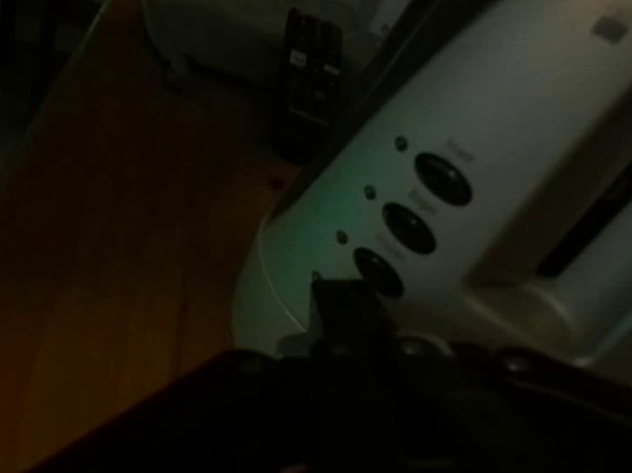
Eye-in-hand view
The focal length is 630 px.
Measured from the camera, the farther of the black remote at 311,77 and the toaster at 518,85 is the black remote.
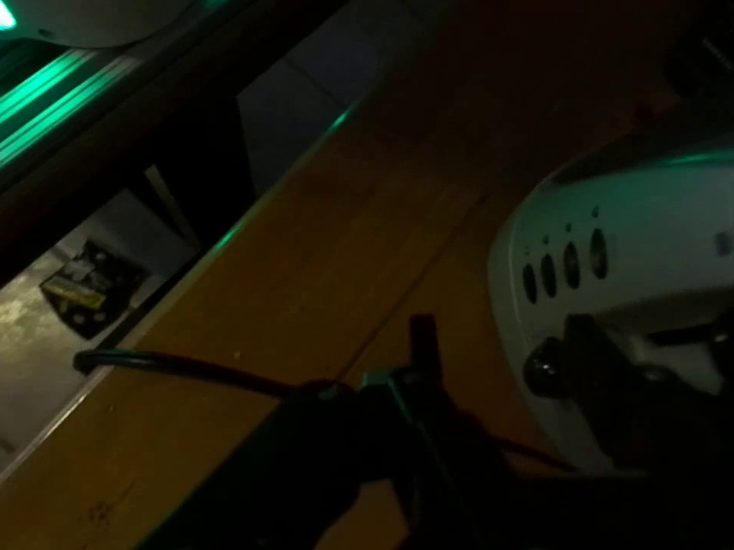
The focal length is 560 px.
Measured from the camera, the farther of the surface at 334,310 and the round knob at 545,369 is the surface at 334,310.
